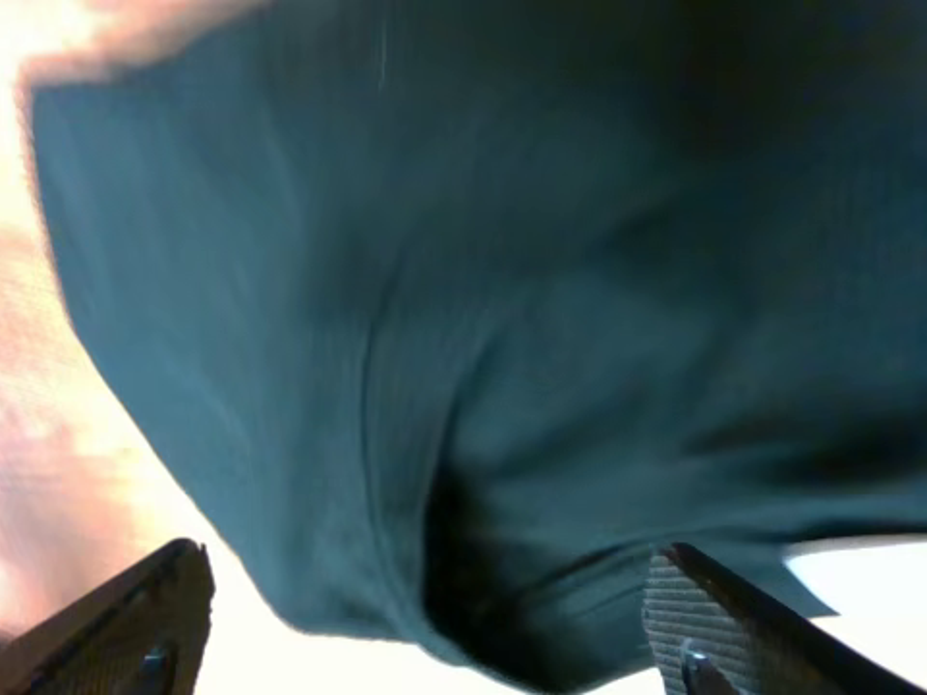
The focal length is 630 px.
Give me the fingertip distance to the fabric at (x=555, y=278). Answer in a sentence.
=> The gap between the jaw tips and the fabric at (x=555, y=278) is about 9.0 cm.
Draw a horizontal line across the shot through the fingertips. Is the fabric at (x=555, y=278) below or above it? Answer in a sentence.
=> In the shot, the fabric at (x=555, y=278) is above the fingertips.
